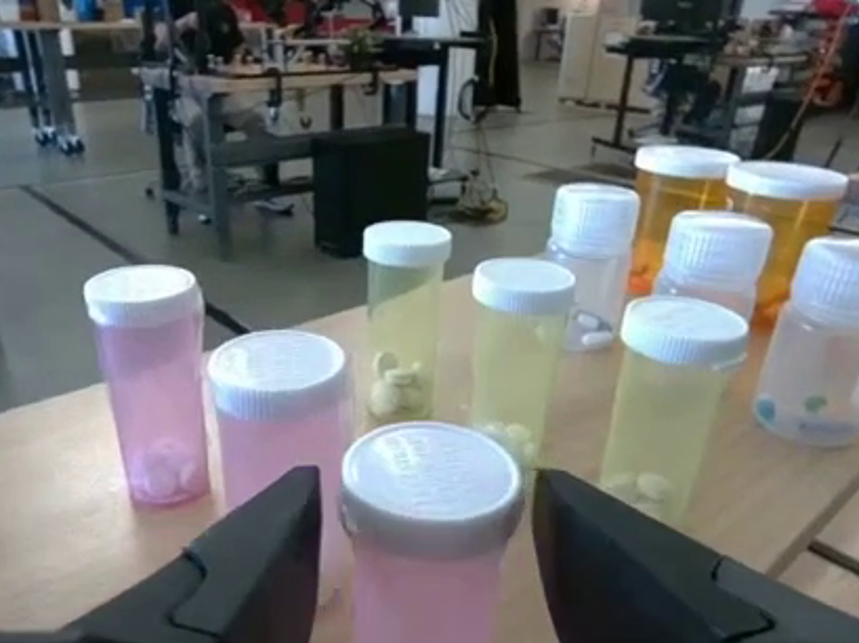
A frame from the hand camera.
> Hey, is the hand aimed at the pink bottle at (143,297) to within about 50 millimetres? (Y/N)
N
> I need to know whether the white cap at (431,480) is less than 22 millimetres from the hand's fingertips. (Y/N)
Y
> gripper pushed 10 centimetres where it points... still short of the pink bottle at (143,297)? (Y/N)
N
